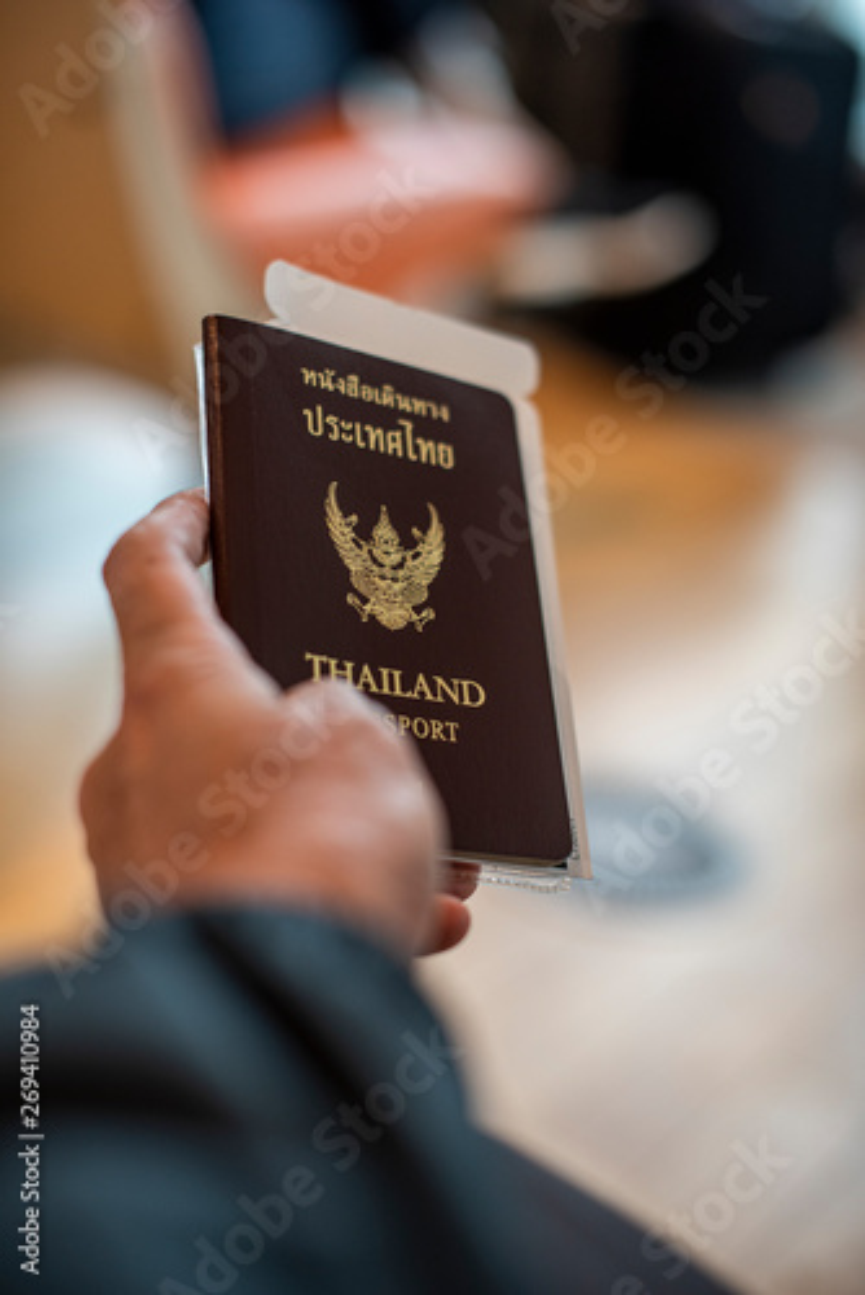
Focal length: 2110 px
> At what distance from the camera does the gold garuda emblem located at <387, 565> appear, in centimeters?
Roughly 49.7 cm.
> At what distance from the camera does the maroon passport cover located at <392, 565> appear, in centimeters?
Roughly 49.8 cm.
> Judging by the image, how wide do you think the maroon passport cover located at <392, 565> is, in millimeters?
About 74 mm.
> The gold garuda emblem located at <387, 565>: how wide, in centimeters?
About 3.9 cm across.
